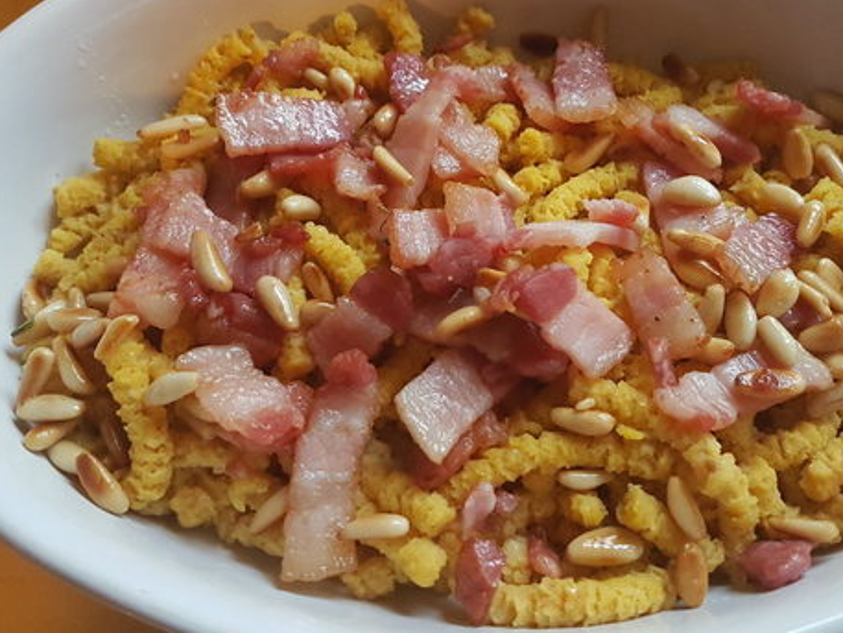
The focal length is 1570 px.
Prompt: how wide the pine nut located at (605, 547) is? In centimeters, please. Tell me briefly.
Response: Edge to edge, the pine nut located at (605, 547) spans 0.7 cm.

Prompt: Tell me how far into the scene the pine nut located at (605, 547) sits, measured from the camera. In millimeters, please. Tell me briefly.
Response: The pine nut located at (605, 547) lies at roughly 282 mm from the camera.

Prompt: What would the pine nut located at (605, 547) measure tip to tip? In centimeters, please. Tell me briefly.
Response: Tip to tip, the pine nut located at (605, 547) measures about 1.4 cm.

